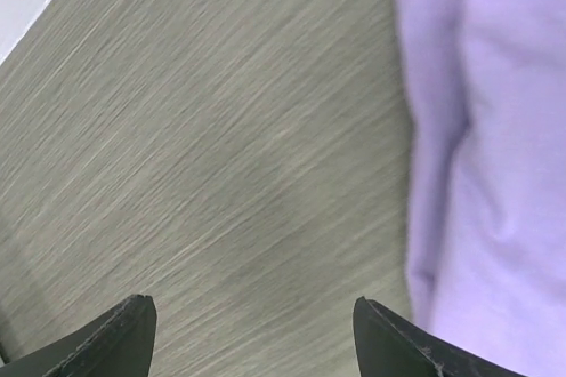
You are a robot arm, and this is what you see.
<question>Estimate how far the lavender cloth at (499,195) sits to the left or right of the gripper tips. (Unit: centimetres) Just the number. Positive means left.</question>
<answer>-10.3</answer>
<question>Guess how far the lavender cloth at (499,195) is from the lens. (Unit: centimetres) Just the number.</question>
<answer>18.8</answer>
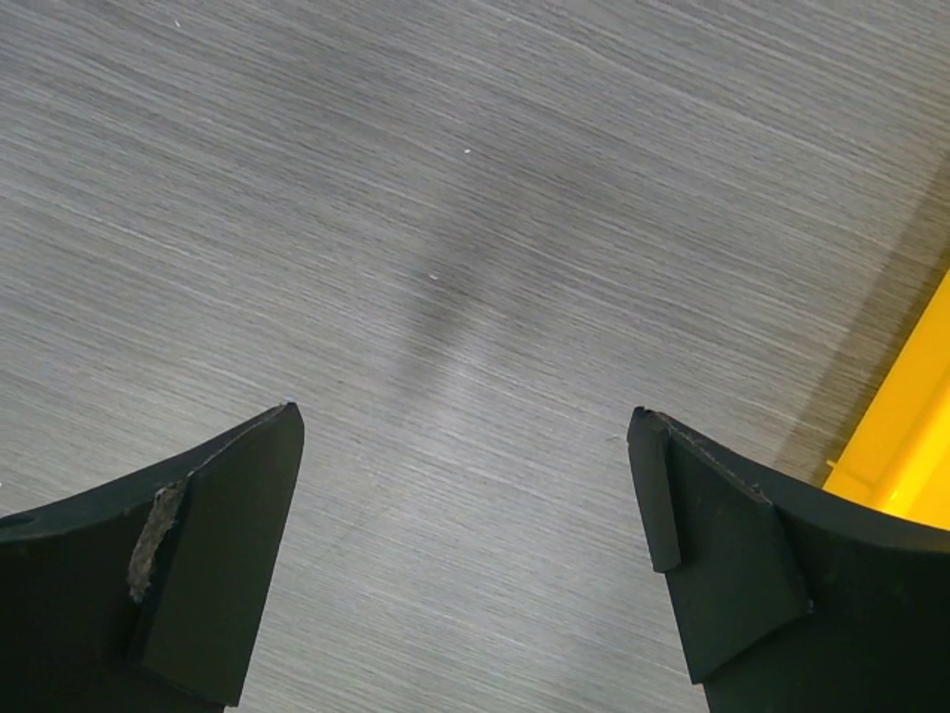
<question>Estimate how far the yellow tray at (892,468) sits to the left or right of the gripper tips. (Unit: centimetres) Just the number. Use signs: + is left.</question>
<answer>-18.5</answer>
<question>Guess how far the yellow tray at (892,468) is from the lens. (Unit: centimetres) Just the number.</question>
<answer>25.2</answer>
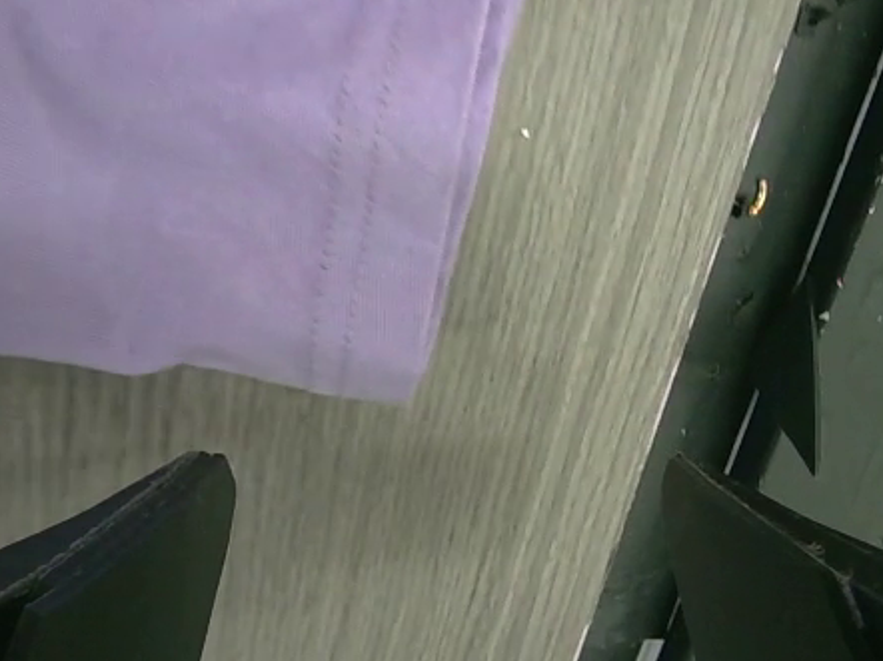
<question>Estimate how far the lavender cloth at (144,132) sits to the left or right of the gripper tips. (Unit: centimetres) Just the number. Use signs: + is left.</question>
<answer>5.1</answer>
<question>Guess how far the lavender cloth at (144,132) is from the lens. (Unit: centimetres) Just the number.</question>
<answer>13.4</answer>
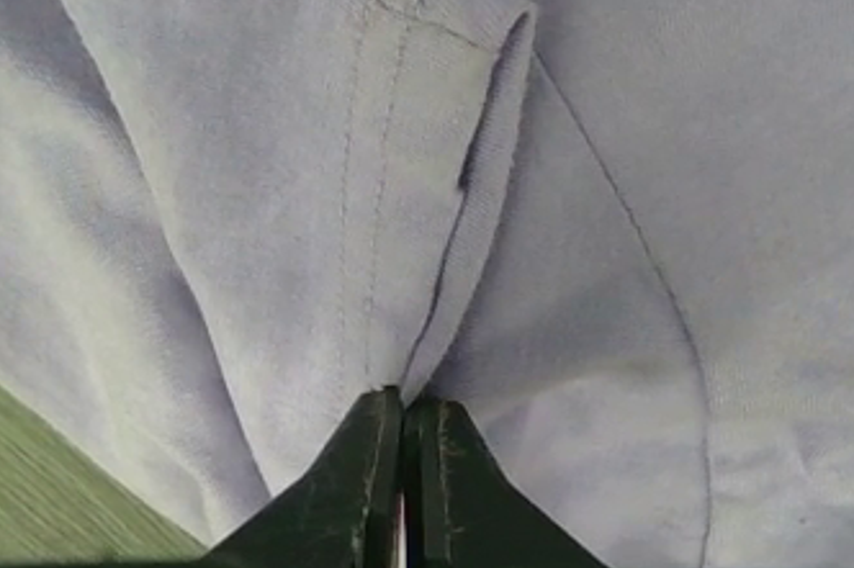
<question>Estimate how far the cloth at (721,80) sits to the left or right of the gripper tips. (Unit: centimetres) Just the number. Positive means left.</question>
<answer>-4.7</answer>
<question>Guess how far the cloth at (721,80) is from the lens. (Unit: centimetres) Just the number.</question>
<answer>15.3</answer>
